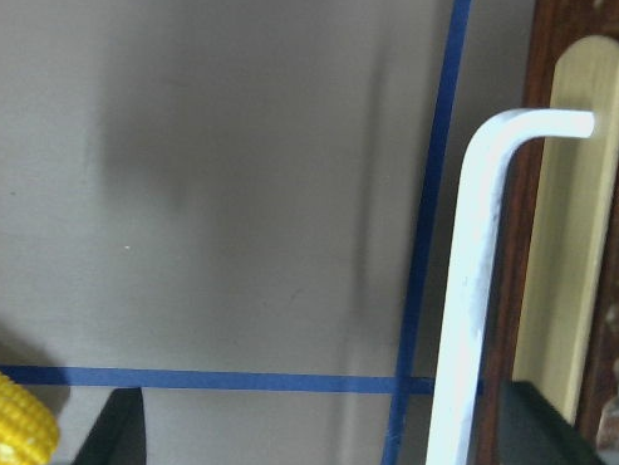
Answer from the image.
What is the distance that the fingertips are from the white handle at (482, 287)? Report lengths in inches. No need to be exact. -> 2
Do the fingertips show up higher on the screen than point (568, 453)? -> yes
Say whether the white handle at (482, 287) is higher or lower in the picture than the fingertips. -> higher
